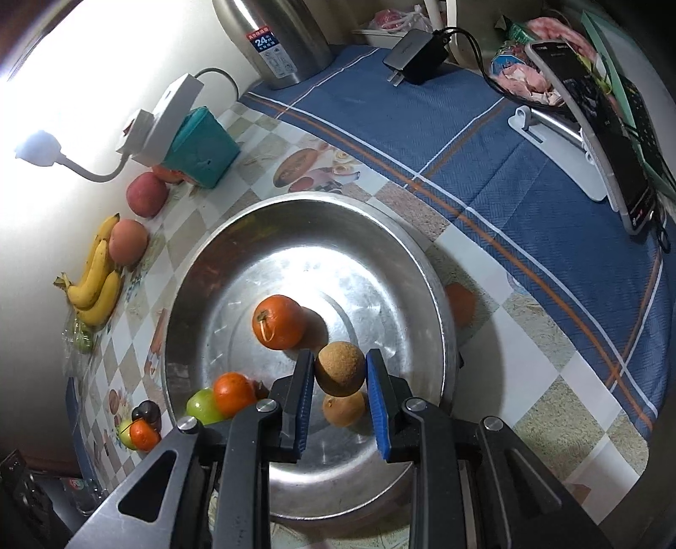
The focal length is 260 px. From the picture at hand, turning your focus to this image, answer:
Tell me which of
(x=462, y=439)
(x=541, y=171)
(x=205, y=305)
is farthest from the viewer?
(x=205, y=305)

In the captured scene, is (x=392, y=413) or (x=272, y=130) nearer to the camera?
(x=392, y=413)

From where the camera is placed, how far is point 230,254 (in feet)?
0.681

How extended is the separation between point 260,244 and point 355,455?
17.5 centimetres

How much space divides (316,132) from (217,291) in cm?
19.0

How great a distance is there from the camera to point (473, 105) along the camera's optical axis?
181mm

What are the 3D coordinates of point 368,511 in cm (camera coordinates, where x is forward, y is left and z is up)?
(10.2, -1.7, -12.0)

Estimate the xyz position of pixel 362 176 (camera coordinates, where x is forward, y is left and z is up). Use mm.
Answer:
(199, -21, 94)

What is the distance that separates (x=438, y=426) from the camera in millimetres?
65

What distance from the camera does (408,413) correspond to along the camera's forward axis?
0.241 ft

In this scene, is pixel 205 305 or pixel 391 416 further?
pixel 205 305

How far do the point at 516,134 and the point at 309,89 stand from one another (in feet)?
0.888

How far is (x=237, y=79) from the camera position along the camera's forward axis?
1.070 ft

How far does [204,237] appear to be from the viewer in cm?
25.4

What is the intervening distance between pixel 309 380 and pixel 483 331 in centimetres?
10.7

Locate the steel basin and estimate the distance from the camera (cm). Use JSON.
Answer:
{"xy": [427, 270], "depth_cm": 12.8}

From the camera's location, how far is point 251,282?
0.690 feet

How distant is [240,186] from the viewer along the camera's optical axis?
25.8 centimetres
